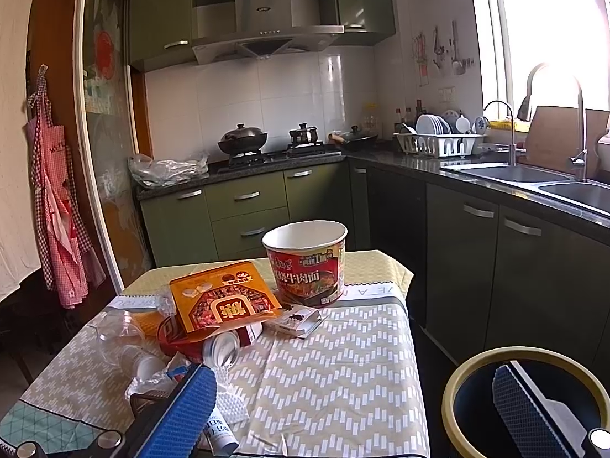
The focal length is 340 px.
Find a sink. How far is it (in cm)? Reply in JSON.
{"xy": [590, 197], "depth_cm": 91.3}
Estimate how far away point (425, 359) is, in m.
1.363
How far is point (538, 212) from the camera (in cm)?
71.9
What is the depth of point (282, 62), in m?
2.084
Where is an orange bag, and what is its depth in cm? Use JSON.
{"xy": [224, 305], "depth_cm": 39.0}
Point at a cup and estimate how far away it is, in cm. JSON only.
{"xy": [306, 264], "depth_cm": 49.5}
